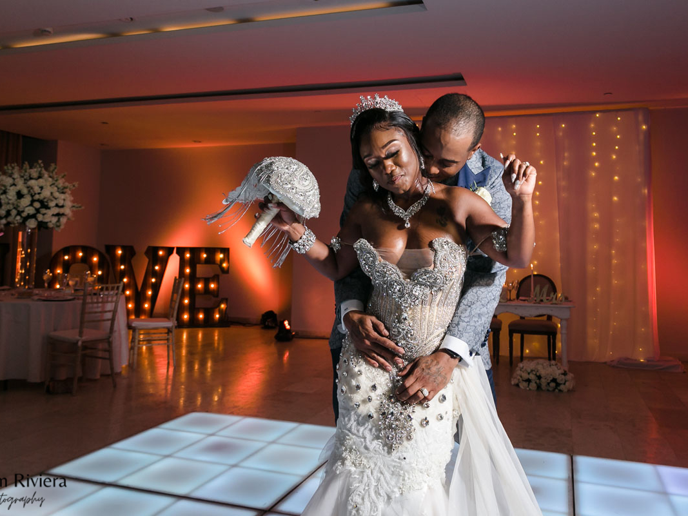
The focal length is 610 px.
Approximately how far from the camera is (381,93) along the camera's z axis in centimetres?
725

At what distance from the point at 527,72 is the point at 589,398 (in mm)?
3371

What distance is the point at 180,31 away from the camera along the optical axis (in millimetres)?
5481

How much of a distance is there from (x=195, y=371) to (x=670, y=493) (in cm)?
470

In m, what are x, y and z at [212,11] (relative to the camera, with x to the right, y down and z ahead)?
(-1.13, -2.11, 5.21)

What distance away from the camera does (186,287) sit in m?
10.5

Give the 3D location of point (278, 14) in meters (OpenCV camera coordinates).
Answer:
(-0.56, -2.09, 5.23)

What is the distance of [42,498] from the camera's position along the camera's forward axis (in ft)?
10.6

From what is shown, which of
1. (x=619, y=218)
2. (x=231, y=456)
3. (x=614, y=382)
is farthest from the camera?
(x=619, y=218)

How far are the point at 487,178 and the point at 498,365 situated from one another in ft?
19.7

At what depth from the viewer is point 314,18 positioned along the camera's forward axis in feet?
16.8

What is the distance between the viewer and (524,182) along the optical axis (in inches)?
62.7

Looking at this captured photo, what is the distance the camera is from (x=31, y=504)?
3.14 meters

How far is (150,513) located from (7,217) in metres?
4.75

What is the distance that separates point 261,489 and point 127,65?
4868 millimetres

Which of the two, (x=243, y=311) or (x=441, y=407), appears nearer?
(x=441, y=407)

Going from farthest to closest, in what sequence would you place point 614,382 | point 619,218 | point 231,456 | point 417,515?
1. point 619,218
2. point 614,382
3. point 231,456
4. point 417,515

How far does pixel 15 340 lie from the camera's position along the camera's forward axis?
18.4ft

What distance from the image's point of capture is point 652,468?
13.0 feet

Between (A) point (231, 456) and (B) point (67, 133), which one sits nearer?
(A) point (231, 456)

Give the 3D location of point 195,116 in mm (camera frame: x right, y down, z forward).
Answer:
(-2133, -2035, 8745)

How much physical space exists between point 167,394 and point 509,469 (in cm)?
431
